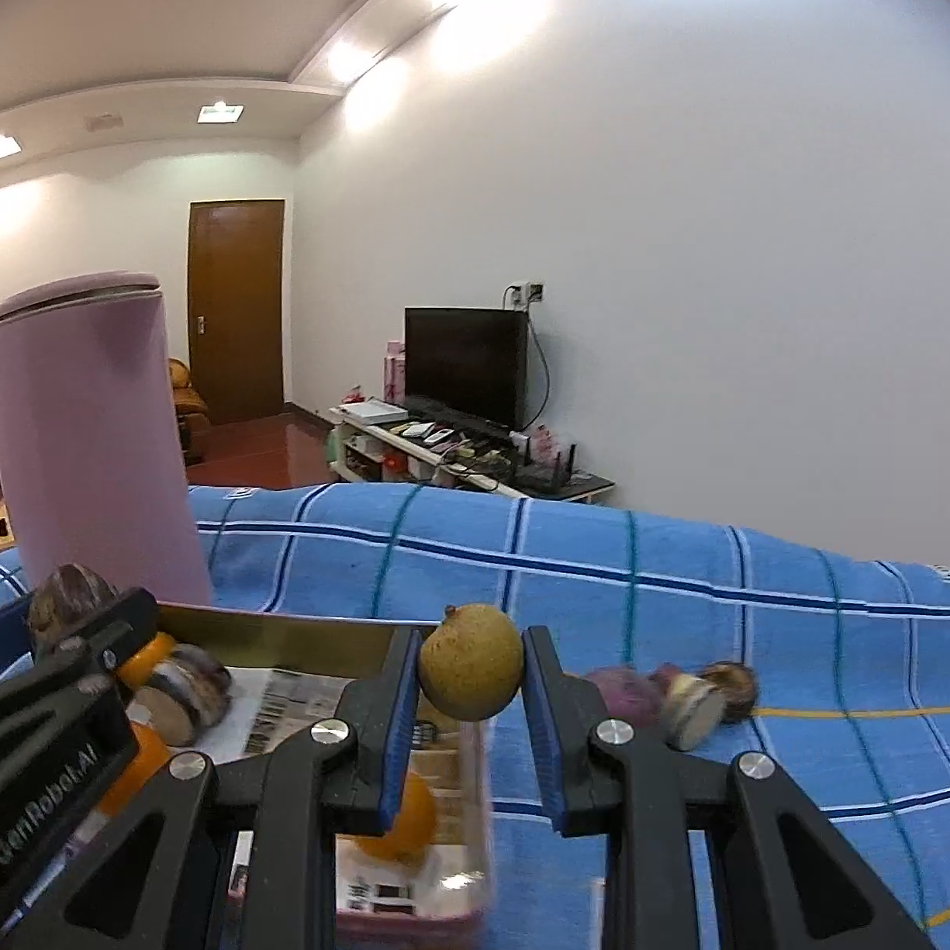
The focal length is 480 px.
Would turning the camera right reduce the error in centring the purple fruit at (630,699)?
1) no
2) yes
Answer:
2
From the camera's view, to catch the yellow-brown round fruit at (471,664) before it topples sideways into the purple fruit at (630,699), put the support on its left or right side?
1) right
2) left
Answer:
1
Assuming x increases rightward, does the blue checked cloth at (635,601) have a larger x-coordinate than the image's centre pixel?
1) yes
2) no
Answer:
1
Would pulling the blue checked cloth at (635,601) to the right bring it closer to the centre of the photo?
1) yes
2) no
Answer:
2
